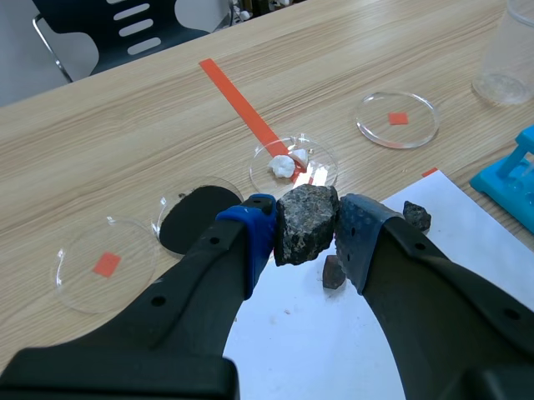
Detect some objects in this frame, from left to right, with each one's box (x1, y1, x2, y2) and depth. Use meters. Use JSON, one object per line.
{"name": "black chair", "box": [33, 0, 209, 82], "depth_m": 0.873}
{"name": "clear glass petri dish", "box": [53, 217, 157, 313], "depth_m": 0.282}
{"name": "red tape strip", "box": [93, 252, 121, 278], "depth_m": 0.284}
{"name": "clear glass petri dish", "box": [150, 177, 243, 258], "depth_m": 0.308}
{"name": "black powder", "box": [159, 186, 241, 254], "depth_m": 0.307}
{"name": "red tape strip", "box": [199, 59, 305, 182], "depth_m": 0.365}
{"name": "white paper sheet", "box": [224, 172, 534, 400], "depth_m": 0.242}
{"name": "clear glass petri dish", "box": [249, 133, 338, 198], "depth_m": 0.332}
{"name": "white rock", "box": [269, 155, 295, 178], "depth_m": 0.321}
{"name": "white rock", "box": [289, 149, 308, 169], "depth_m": 0.329}
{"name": "clear glass petri dish", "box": [356, 91, 440, 149], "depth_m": 0.366}
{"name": "clear plastic cup", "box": [473, 0, 534, 104], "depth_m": 0.351}

